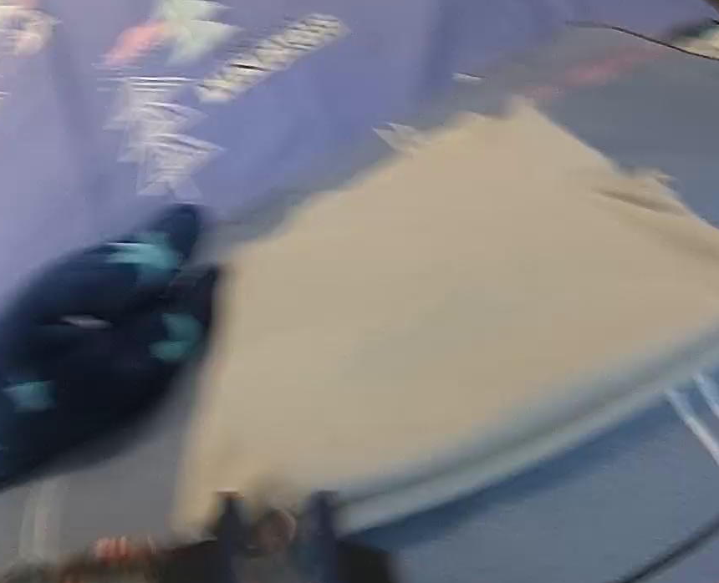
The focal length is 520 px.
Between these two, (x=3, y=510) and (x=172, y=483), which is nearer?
(x=172, y=483)

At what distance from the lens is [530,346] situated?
0.159 meters

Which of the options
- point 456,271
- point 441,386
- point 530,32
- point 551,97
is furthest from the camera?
point 530,32

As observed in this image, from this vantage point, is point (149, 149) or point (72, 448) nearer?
point (72, 448)

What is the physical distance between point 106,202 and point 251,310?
1.262 feet

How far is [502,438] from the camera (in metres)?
0.147

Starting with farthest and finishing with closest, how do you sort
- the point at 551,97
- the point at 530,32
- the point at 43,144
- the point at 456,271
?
the point at 43,144 → the point at 530,32 → the point at 551,97 → the point at 456,271

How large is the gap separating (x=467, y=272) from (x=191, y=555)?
0.144 meters

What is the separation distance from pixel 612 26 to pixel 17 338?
1.864 ft

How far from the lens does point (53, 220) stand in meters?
0.558

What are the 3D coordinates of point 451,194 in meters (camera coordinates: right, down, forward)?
(0.047, -0.050, 0.258)

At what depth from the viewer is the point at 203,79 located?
0.548 m

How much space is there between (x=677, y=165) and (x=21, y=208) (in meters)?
0.730

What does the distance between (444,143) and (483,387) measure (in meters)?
0.218

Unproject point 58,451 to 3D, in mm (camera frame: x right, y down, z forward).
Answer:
(-176, 91, 255)

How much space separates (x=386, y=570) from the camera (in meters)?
0.087

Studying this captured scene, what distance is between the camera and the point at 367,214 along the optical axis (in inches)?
11.53

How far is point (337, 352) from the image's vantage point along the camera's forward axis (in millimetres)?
184

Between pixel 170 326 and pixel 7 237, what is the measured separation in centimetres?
47.7

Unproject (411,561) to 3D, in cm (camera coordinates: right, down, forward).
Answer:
(1.9, 8.4, 14.7)

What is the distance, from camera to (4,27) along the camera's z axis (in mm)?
671

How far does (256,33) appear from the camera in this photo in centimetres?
55.1

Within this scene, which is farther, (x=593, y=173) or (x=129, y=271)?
(x=129, y=271)
